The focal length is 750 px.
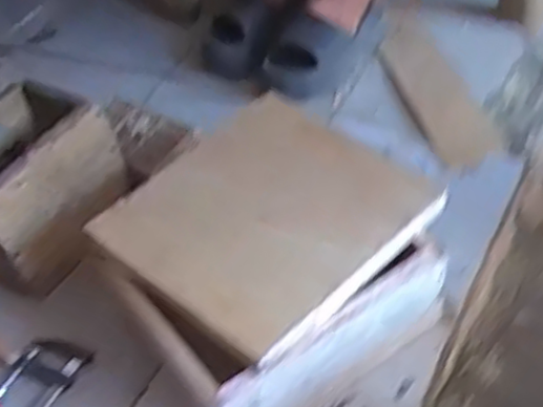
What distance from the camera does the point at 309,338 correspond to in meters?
0.691

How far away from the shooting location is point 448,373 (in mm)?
787

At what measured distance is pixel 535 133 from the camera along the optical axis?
3.372ft

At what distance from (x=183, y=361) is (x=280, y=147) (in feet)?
0.847

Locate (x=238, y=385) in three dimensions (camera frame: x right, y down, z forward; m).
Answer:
(-0.029, 0.164, 0.663)

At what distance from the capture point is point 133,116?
100.5 centimetres

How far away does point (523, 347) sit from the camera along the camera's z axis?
0.800m

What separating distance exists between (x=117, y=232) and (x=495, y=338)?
0.424 meters

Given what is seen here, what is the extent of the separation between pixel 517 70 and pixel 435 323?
47.7cm

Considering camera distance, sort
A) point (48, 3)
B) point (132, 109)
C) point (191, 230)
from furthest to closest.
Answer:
point (48, 3) > point (132, 109) > point (191, 230)

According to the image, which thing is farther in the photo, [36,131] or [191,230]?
[36,131]

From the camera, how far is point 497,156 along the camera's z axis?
997 millimetres

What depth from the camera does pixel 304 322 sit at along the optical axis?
68.3 cm

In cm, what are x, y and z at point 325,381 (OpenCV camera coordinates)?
(5.6, 18.5, 76.4)

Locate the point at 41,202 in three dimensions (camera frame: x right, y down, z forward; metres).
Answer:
(-0.254, 0.002, 0.869)

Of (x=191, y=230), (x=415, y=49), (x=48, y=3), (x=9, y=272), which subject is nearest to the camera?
(x=191, y=230)

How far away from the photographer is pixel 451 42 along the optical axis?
45.83 inches

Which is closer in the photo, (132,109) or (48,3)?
(132,109)

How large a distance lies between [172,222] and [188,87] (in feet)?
1.575

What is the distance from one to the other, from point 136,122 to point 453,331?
0.488 metres

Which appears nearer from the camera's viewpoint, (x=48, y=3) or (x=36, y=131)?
(x=36, y=131)

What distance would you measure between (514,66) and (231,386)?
0.710 metres

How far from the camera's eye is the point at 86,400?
2.665 feet
